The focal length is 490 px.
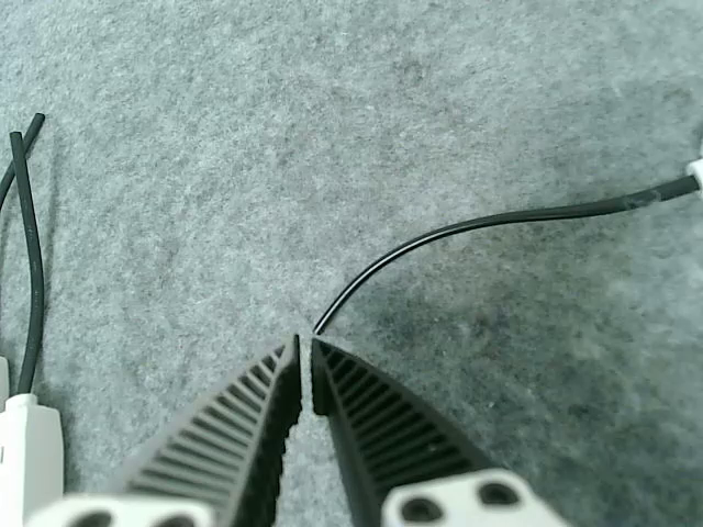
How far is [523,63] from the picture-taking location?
16.9 cm

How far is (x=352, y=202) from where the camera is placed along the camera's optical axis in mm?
178

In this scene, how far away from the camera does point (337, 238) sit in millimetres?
175

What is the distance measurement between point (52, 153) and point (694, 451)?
0.928 ft

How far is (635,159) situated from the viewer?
0.146m

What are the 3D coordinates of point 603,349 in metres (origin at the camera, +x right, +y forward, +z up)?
(0.071, 0.138, -0.023)

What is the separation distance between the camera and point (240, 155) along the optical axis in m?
0.204

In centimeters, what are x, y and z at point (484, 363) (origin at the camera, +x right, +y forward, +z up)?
(4.1, 14.8, -2.9)

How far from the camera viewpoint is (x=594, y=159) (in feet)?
0.496

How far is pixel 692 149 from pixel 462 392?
0.313ft

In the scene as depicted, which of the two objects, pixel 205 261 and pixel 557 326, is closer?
pixel 557 326

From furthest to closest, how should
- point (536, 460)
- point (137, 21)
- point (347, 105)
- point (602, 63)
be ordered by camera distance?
point (137, 21) → point (347, 105) → point (602, 63) → point (536, 460)

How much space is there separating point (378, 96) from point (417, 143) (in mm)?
27

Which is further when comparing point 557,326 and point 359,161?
point 359,161

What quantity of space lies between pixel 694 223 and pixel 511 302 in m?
0.053

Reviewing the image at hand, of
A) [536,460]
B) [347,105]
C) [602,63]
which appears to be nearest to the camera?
[536,460]

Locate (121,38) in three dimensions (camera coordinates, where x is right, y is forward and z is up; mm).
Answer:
(-115, 251, 115)

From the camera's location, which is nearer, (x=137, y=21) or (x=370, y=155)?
(x=370, y=155)

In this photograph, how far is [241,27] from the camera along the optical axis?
8.81 inches

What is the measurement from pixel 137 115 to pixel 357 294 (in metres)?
0.144

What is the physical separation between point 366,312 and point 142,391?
9.0 centimetres

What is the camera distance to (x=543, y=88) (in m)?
0.164

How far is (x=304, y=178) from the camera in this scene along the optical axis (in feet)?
0.619
